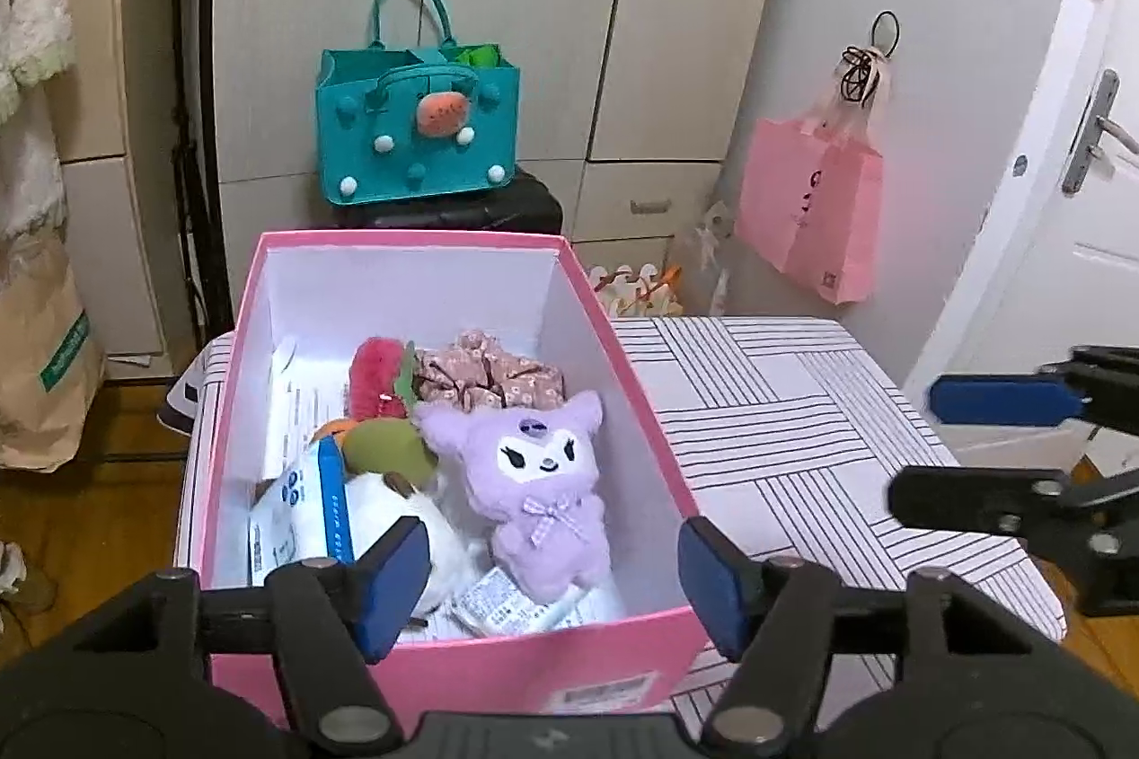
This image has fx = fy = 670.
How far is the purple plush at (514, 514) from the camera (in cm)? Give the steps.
True size ≈ 9.4 cm
Endpoints: (506, 407), (520, 588)
Apparent size = √((520 - 506)² + (588 - 407)²) = 182 px
Depth = focal length × true size / apparent size = 670 × 9.4 / 182 = 34.6 cm
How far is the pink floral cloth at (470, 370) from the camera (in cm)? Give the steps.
True size ≈ 9.6 cm
Endpoints: (417, 372), (556, 368)
Apparent size = √((556 - 417)² + (372 - 368)²) = 139 px
Depth = focal length × true size / apparent size = 670 × 9.6 / 139 = 46.3 cm
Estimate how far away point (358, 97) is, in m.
0.84
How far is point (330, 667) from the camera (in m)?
0.07
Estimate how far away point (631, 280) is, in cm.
150.3
